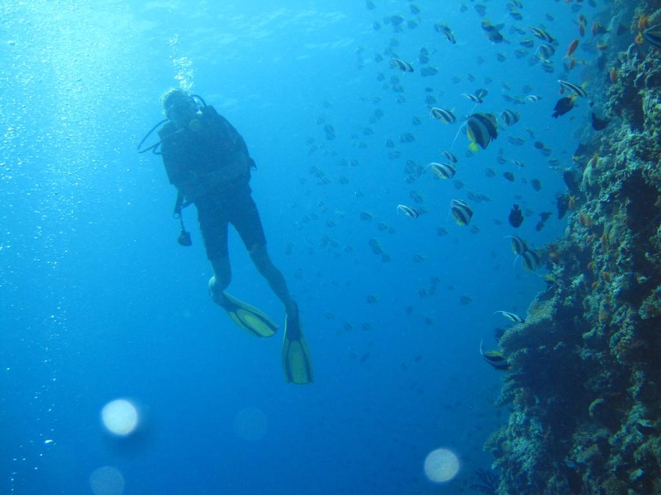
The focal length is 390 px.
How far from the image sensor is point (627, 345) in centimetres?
500

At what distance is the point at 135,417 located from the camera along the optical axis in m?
54.8

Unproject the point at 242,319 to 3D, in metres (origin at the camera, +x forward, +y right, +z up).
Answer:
(9.28, -2.07, -1.69)

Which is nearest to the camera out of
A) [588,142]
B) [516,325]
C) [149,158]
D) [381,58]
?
[516,325]

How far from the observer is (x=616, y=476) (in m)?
5.06

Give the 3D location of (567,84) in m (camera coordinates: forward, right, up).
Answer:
(6.61, 3.96, 2.73)

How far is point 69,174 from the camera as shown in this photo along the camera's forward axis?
46656mm

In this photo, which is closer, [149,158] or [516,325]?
[516,325]

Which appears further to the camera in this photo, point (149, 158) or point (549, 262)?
point (149, 158)

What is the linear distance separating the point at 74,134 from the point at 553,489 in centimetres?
4215

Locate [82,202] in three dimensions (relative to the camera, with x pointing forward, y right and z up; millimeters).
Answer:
(55062, -34616, 6347)

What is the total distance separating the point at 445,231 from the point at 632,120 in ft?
27.1

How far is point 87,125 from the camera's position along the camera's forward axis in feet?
111

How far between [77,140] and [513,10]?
39468mm

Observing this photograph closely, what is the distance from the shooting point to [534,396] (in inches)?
281

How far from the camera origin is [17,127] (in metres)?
30.6

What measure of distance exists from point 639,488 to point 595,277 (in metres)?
3.26

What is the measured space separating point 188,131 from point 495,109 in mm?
74256

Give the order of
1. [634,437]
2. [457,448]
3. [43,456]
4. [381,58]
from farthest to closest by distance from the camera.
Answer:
[43,456]
[457,448]
[381,58]
[634,437]

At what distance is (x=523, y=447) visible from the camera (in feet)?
24.9

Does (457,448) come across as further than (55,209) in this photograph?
No

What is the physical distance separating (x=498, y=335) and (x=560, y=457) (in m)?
2.29

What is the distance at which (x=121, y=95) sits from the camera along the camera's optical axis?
29.0m
